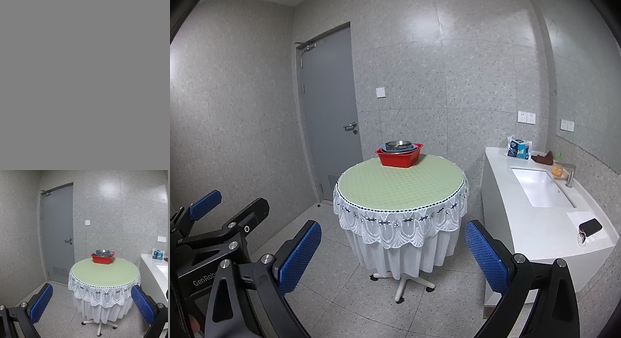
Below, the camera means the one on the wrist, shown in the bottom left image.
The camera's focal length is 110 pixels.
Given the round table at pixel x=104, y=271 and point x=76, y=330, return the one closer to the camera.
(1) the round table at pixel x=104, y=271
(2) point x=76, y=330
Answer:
1
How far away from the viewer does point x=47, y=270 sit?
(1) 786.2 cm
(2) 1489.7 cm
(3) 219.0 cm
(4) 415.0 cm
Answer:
3
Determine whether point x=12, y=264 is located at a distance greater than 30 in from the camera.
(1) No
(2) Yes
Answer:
2
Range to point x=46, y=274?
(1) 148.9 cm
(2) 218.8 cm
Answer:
2
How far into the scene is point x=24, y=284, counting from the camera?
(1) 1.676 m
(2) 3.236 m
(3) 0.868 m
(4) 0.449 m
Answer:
1
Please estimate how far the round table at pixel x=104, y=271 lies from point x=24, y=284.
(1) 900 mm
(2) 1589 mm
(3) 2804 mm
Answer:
2
